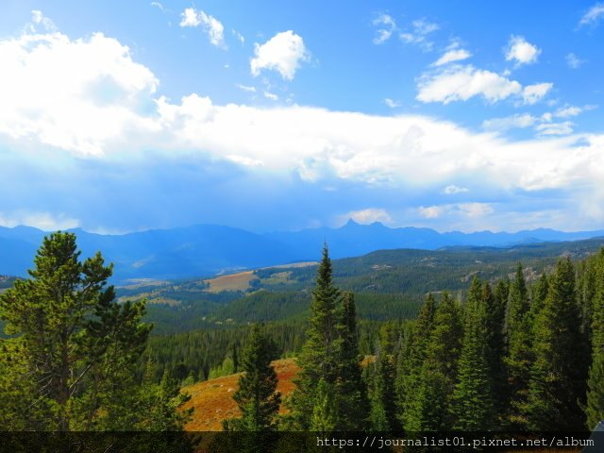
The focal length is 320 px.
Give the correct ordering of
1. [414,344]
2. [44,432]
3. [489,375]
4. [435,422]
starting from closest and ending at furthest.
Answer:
[44,432], [435,422], [489,375], [414,344]

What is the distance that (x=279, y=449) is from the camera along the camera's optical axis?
2433cm

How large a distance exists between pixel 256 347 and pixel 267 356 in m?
1.62

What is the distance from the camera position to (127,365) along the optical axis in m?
16.5

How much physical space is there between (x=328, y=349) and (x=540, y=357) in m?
25.1

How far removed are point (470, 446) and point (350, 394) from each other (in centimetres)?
1469

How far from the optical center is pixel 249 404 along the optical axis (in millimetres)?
32156

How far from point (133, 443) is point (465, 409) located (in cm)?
3142

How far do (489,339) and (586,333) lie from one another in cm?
1069

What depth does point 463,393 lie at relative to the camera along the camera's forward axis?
3253cm

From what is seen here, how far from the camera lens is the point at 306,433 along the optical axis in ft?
71.5

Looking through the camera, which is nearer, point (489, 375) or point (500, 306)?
point (489, 375)

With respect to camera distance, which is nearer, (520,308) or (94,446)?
(94,446)

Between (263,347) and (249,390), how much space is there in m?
4.20

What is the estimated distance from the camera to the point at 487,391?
32.1 meters

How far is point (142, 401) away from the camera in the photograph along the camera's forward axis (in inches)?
633

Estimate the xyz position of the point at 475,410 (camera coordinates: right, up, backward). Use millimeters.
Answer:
(17369, -18410, -32375)

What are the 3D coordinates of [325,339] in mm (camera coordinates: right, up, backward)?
(1860, -9073, -25969)

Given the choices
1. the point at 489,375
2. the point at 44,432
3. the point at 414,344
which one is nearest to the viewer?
the point at 44,432

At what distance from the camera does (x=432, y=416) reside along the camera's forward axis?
29766mm

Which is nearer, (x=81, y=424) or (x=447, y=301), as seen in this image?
(x=81, y=424)

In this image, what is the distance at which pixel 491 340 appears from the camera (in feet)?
145

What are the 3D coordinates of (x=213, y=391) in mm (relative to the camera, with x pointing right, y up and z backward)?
(-19972, -37274, -73062)
